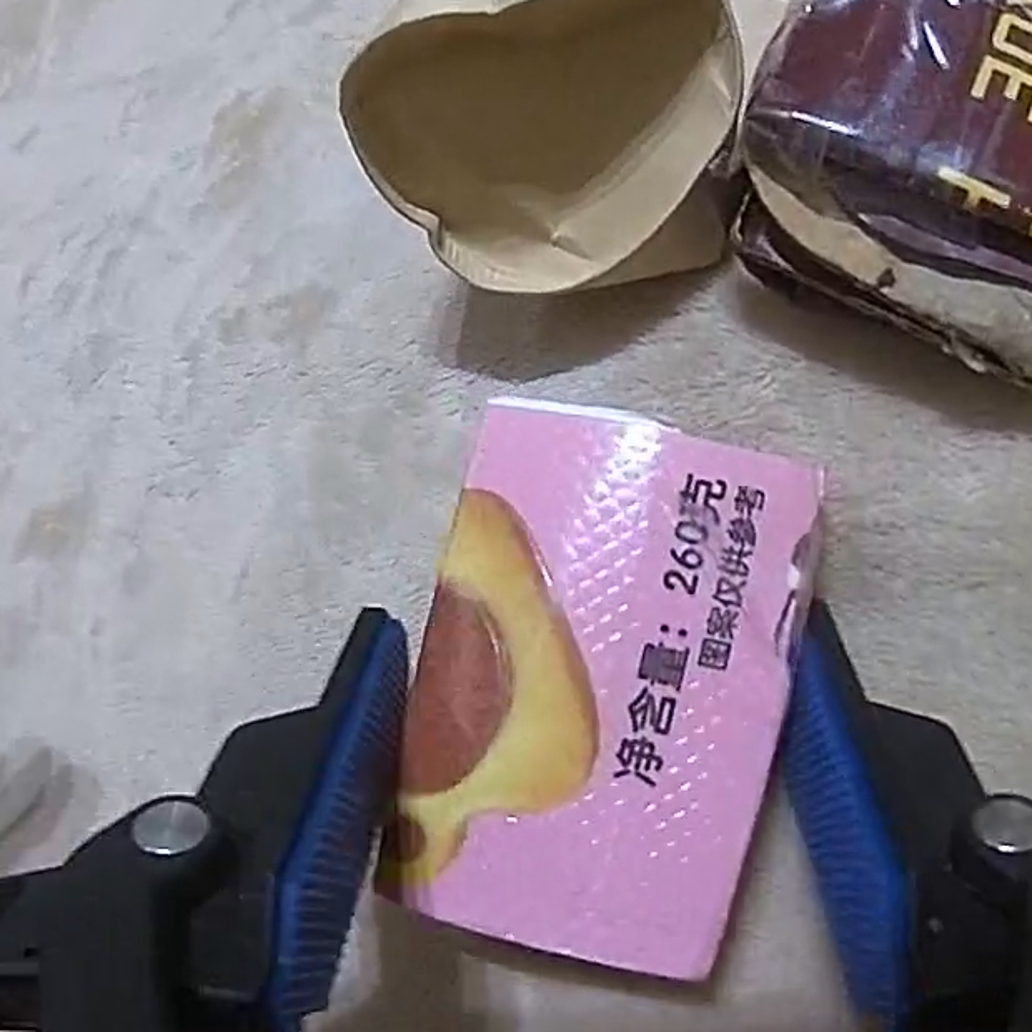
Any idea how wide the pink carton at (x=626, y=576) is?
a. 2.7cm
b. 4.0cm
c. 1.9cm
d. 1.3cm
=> b
